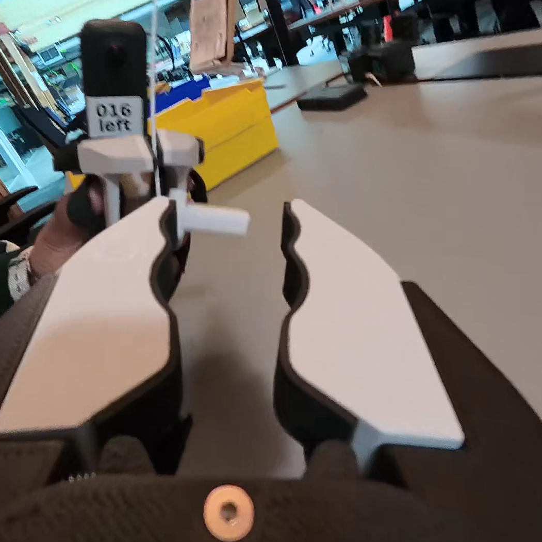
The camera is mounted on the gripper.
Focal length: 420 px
direct distance the grey table located at (x=487, y=240)–the small black box located at (x=331, y=98)	45.2 cm
nearer item, the grey table located at (x=487, y=240) vs the plug located at (x=216, y=222)	The plug
more distant of point (x=395, y=138) / the small black box located at (x=331, y=98)	The small black box located at (x=331, y=98)
point (x=103, y=436) distance from viewpoint	6.5 cm
the plug located at (x=216, y=222)–point (x=117, y=463) distance	13.0 cm
point (x=223, y=194) or point (x=117, y=463) in front	Point (x=117, y=463)
